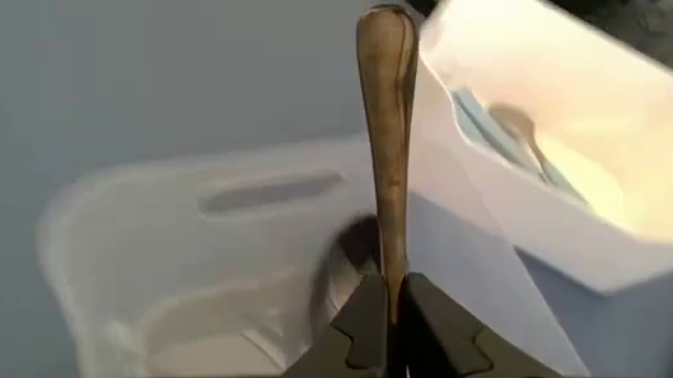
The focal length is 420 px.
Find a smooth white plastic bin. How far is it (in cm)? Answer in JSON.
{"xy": [630, 122], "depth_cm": 29.2}
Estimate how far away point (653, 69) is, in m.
0.262
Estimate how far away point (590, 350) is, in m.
0.226
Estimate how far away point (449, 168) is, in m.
0.241
